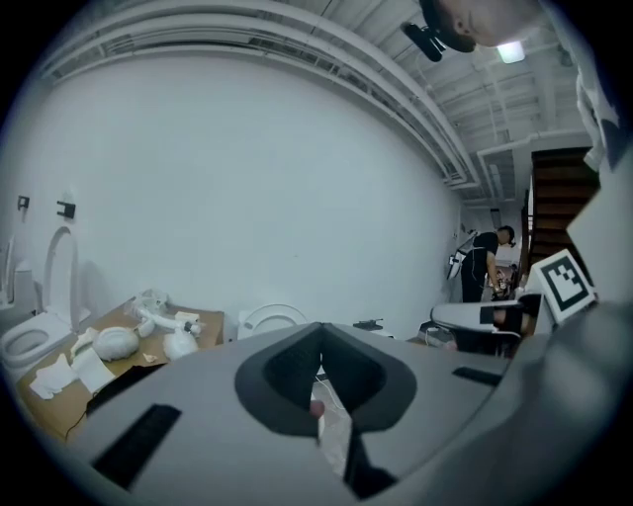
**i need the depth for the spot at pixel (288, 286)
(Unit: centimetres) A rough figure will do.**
approx. 89cm

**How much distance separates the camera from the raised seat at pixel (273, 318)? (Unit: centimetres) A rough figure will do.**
approx. 64cm

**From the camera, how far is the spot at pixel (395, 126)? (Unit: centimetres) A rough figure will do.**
approx. 125cm

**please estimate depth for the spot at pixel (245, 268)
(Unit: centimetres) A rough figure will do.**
approx. 78cm

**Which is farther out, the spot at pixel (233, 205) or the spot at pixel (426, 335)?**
the spot at pixel (426, 335)

